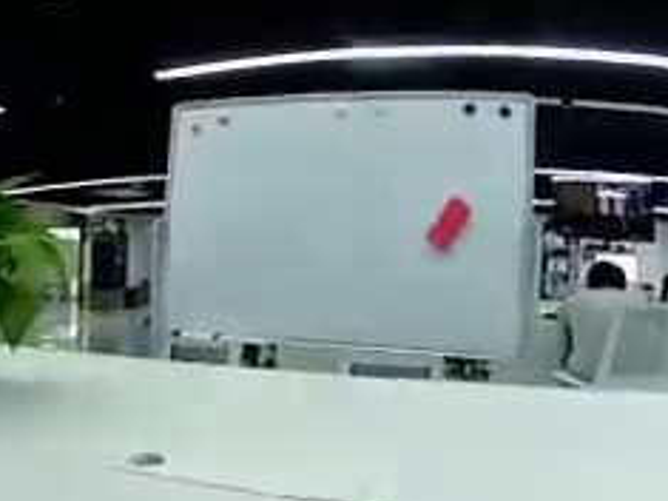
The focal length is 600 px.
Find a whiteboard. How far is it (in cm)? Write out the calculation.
Pixel: (302, 197)
Opposite edges: (349, 98), (349, 345)
Span in the image = 345 − 98 = 247 px
Actual span ≈ 59.8 cm
Distance from the camera = focal length × actual span / span in the image = 600 × 59.8 / 247 = 145.3 cm
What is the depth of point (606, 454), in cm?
61.6
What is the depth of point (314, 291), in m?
1.420
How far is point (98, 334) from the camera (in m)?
4.139
